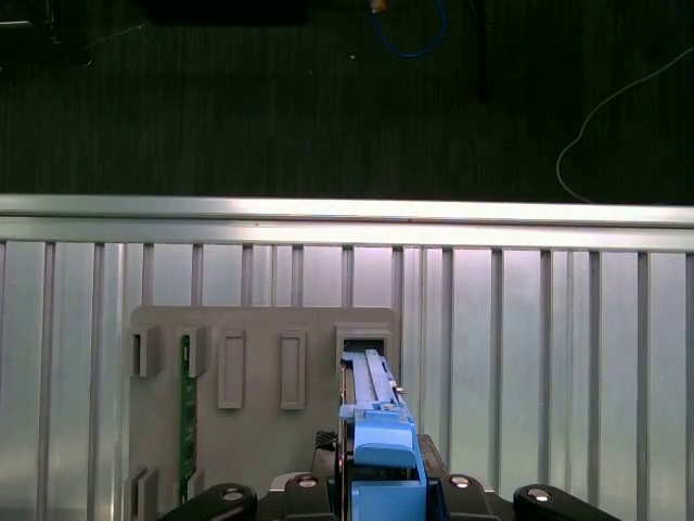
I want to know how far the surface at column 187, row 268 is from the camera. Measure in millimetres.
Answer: 339 mm
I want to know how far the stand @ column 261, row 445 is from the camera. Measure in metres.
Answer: 0.325 m
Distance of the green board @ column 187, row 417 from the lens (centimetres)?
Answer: 31.4 cm
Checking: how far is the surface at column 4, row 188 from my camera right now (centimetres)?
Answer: 116.3 cm
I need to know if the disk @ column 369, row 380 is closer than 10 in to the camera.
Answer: yes
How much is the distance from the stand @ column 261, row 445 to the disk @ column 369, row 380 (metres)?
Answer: 0.169 m
